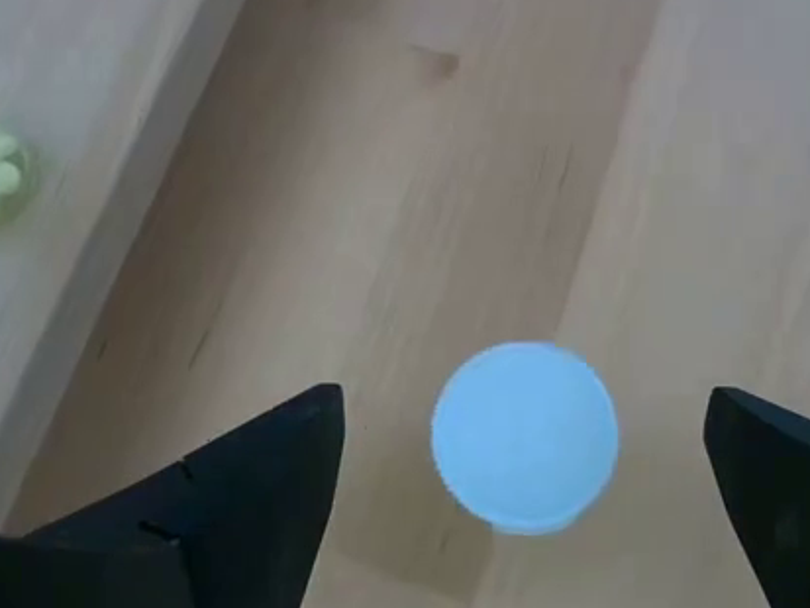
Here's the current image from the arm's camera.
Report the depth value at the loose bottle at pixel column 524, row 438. 9.1 cm
